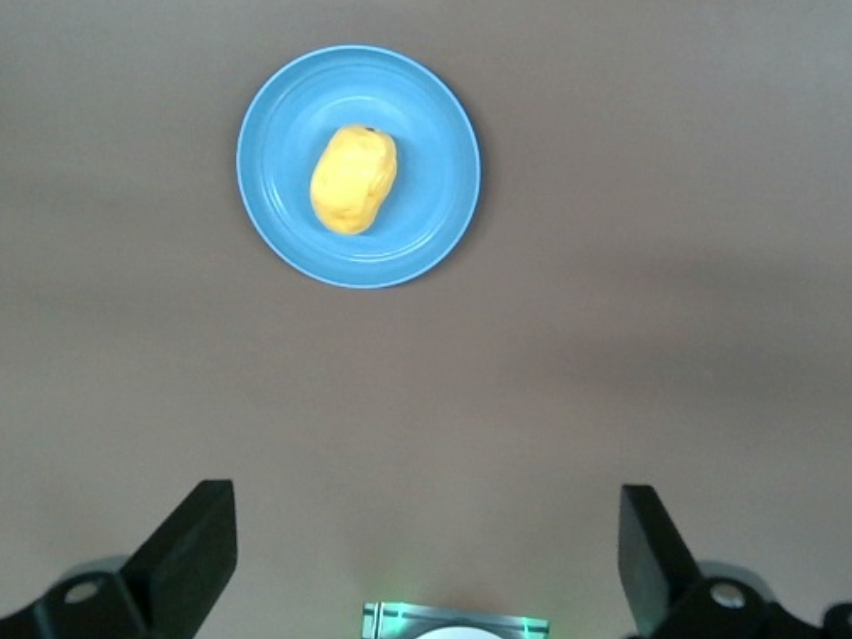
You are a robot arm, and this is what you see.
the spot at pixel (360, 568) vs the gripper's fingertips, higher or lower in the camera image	lower
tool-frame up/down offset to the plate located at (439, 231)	up by 3.7 cm
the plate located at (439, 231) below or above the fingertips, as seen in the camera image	above
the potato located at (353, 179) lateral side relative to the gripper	left
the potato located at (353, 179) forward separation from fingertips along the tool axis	35.4 cm
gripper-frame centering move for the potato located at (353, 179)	left by 8.1 cm and up by 8.1 cm
